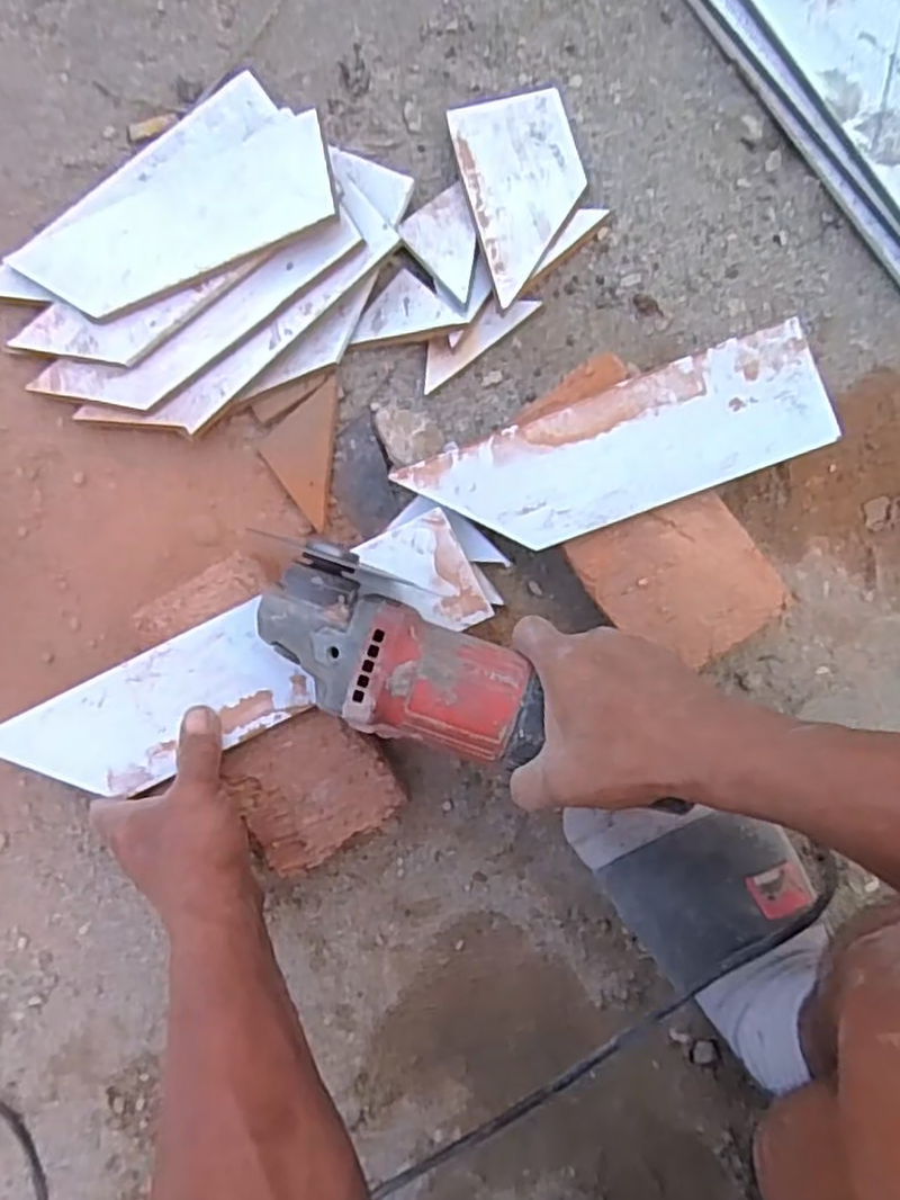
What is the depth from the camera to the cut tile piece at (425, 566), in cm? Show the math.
Edge pixels: (400, 525), (460, 631)
Actual size parallel to the image plane: about 7.2 cm
Apparent size = sqrt((460 - 400)^2 + (631 - 525)^2) = 122 px
Focal length: about 790 px
Depth = focal length * actual size / apparent size = 790 * 7.2 / 122 = 46.6 cm
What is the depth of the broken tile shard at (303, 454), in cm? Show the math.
Edge pixels: (334, 374), (318, 533)
Actual size parallel to the image plane: about 10.4 cm
Apparent size = sqrt((334 - 318)^2 + (533 - 374)^2) = 160 px
Depth = focal length * actual size / apparent size = 790 * 10.4 / 160 = 51.4 cm
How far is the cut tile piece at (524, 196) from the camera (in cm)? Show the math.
Edge pixels: (451, 109), (510, 305)
Actual size parallel to the image plane: about 12.6 cm
Apparent size = sqrt((510 - 451)^2 + (305 - 109)^2) = 205 px
Depth = focal length * actual size / apparent size = 790 * 12.6 / 205 = 48.6 cm
